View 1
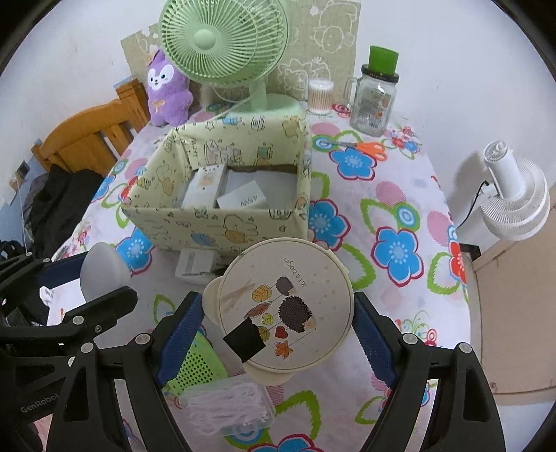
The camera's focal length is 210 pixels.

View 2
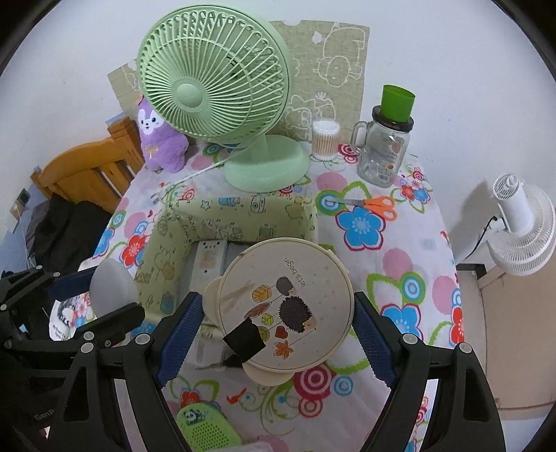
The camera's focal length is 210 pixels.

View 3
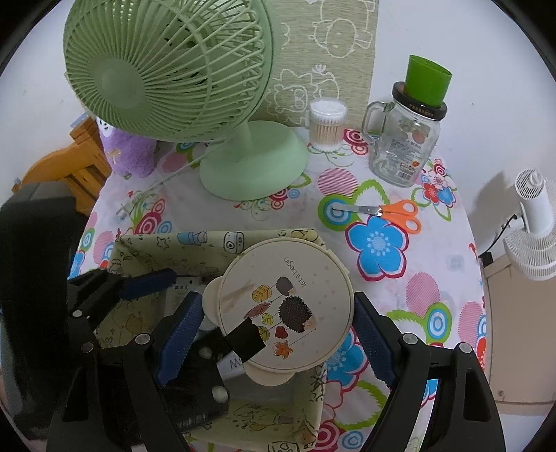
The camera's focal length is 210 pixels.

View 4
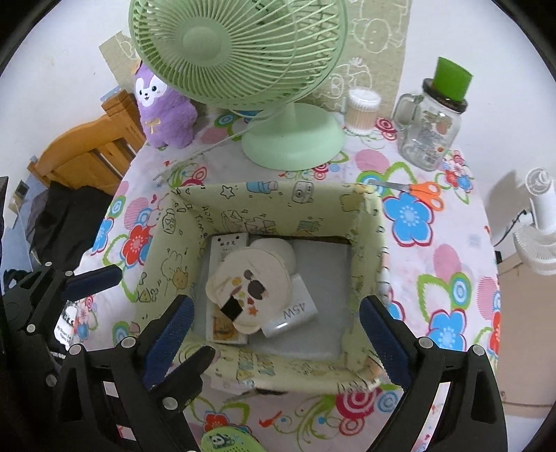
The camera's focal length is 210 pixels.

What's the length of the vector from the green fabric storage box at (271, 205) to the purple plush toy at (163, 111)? 29.7 cm
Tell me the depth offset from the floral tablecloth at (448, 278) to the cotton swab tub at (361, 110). 6.9 cm
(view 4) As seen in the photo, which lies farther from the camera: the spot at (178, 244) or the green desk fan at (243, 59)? the spot at (178, 244)
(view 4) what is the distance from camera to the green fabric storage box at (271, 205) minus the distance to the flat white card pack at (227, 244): -4.4 cm
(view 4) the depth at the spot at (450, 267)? 21.4 cm
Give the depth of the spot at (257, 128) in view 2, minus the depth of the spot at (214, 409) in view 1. 10.7 cm
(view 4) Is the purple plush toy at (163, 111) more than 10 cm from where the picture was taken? yes
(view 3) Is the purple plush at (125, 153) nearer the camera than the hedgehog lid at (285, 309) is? no
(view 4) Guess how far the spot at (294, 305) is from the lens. 19.2 cm
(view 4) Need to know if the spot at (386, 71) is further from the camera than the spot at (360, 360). yes
